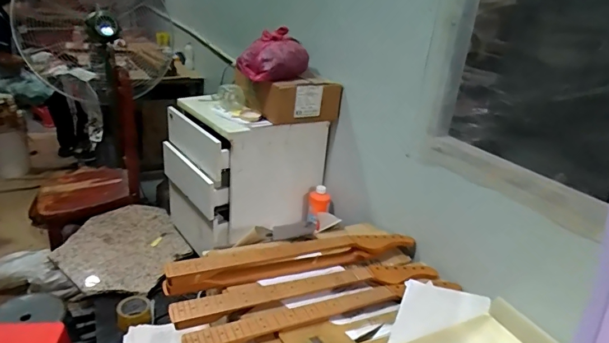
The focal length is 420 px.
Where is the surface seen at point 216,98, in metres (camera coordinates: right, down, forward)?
(-0.287, -0.239, 1.388)

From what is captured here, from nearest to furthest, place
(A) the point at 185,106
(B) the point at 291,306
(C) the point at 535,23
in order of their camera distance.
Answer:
(C) the point at 535,23
(B) the point at 291,306
(A) the point at 185,106

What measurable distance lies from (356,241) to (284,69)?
0.535 meters

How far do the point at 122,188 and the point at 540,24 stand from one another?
5.902 ft

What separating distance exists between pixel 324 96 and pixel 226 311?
695 mm

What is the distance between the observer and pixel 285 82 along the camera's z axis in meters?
1.263

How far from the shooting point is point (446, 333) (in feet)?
2.685

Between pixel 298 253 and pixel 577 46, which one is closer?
pixel 577 46

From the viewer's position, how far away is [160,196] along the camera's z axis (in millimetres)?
2445

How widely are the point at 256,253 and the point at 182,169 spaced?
0.563 metres

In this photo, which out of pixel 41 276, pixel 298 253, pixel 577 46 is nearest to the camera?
pixel 577 46

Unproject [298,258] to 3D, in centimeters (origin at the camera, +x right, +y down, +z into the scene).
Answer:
(-1.4, 21.2, 103.2)

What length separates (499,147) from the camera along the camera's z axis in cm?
85.6

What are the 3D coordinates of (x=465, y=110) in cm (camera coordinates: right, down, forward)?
(47.6, -18.0, 125.5)

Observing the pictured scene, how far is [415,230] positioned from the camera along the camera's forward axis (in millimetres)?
1302

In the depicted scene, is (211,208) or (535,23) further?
(211,208)

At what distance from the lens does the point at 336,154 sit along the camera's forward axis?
4.818 feet

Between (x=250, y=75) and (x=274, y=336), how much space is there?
2.339 feet

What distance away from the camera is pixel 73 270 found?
1400mm

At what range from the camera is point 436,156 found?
3.367 ft

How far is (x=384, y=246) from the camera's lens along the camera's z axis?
111.7cm

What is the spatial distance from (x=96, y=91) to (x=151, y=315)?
69.55 inches
